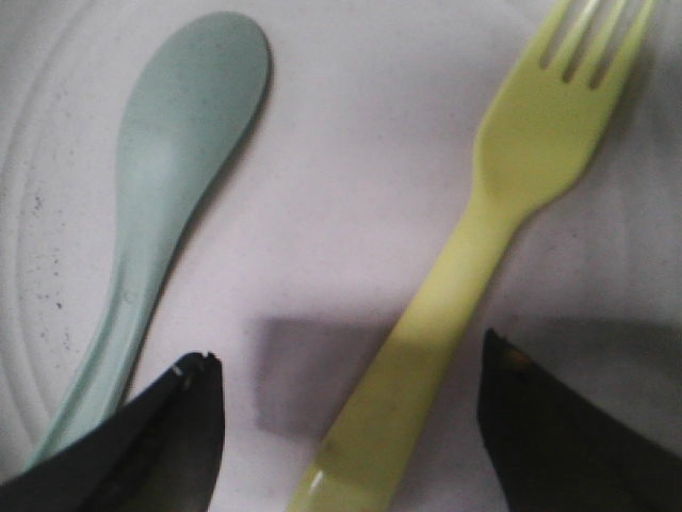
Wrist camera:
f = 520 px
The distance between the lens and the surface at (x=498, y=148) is 126 mm.
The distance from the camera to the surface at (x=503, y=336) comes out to 130 mm.
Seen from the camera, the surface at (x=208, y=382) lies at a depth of 107 mm.
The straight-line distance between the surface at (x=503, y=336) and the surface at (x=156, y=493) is 85 mm.
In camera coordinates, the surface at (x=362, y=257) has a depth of 141 mm.
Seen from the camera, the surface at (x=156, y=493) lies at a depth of 83 mm.
